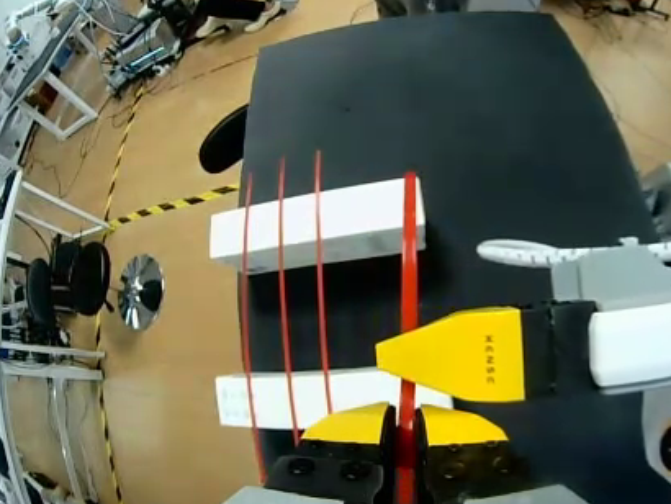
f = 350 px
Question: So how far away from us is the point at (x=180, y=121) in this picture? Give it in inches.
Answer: 72.3

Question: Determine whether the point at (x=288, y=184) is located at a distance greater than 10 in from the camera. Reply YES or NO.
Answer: YES.

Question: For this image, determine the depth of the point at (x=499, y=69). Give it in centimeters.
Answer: 53.2

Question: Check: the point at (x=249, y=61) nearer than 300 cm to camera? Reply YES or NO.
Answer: YES.

